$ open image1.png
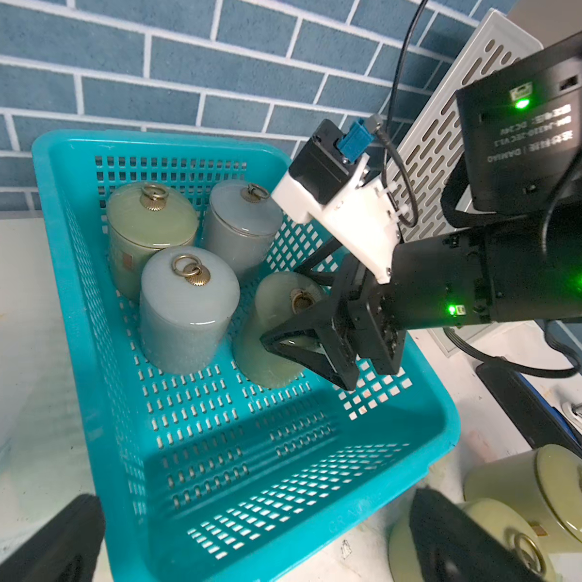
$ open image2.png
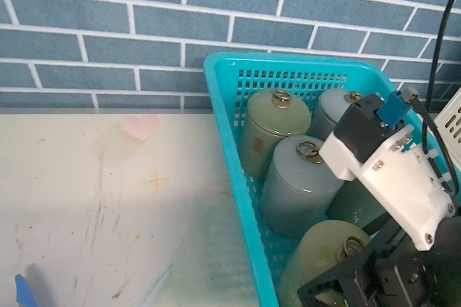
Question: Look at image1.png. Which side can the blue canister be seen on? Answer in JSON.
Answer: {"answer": "left"}

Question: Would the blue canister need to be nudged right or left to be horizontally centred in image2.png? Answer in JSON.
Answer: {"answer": "left"}

